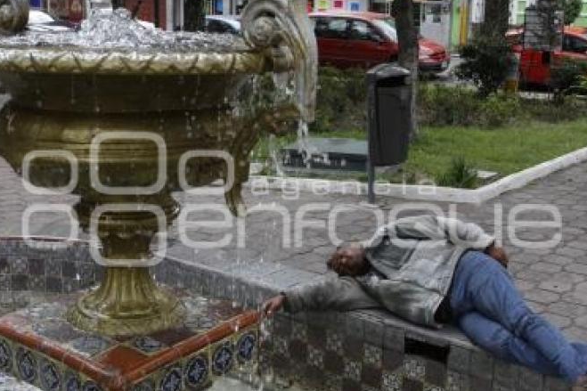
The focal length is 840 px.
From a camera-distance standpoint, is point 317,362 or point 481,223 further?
point 481,223

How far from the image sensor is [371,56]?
19.8m

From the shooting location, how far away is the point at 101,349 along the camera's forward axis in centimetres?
258

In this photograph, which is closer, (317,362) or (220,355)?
(220,355)

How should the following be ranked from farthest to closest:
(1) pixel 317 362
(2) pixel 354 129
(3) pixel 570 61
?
(3) pixel 570 61 → (2) pixel 354 129 → (1) pixel 317 362

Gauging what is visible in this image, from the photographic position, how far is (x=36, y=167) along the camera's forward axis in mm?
2454

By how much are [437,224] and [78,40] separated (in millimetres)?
1758

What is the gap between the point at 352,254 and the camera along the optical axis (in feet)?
12.8

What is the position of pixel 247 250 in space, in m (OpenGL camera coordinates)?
(-0.32, -0.38, -5.86)

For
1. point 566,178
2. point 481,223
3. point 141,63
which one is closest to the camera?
point 141,63

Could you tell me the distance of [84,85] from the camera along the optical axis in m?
2.29

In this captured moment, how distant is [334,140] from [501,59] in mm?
5495

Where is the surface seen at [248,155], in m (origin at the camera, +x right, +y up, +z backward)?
(-0.14, 0.13, -2.72)

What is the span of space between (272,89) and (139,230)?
2.10 ft

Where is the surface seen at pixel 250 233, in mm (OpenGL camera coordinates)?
(-322, -289, -6337)

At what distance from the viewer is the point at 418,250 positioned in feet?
12.2

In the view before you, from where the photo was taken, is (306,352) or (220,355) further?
(306,352)

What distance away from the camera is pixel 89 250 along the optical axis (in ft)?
16.1

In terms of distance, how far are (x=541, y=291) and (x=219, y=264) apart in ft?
6.54

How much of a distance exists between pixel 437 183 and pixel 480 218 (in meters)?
1.14

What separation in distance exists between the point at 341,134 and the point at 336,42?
964cm

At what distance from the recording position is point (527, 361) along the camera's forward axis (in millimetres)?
3267

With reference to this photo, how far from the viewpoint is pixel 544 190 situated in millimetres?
8154
